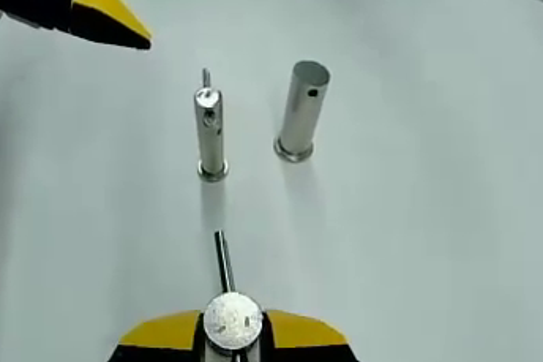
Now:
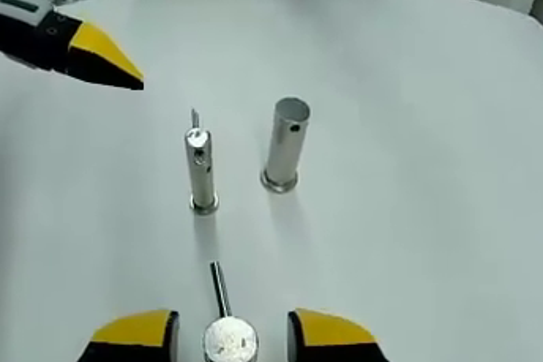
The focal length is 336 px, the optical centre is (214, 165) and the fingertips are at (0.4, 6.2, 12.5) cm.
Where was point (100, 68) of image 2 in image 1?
[104, 27]
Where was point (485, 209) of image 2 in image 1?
[506, 193]
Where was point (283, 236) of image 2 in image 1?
[296, 207]
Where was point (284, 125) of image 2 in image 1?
[301, 90]
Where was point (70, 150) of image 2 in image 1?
[75, 114]
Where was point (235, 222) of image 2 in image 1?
[246, 190]
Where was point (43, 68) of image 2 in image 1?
[46, 27]
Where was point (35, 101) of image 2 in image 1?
[43, 66]
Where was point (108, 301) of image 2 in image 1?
[111, 271]
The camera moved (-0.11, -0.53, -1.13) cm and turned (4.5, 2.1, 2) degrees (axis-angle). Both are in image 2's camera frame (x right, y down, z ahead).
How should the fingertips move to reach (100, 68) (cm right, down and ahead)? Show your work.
Match in image 1: (104, 27)
Lens distortion: too large to triangulate
Estimated depth ≈ 16.5 cm
Right of the camera ≈ -6.1 cm
Down from the camera ≈ -5.1 cm
Offset = (right, down, depth) − fingertips = (-6.1, -5.1, 16.5) − (0.4, 6.2, 12.5) = (-6.5, -11.3, 4.0) cm
Is that point where the fingertips would close? no
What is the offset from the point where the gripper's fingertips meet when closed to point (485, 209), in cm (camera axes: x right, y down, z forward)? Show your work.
Match in image 1: (506, 193)
Lens distortion: too large to triangulate
Estimated depth ≈ 20.2 cm
Right of the camera ≈ 21.6 cm
Down from the camera ≈ 3.5 cm
Offset = (right, down, depth) − fingertips = (21.6, 3.5, 20.2) − (0.4, 6.2, 12.5) = (21.2, -2.7, 7.7) cm
Is that point where the fingertips would close? no
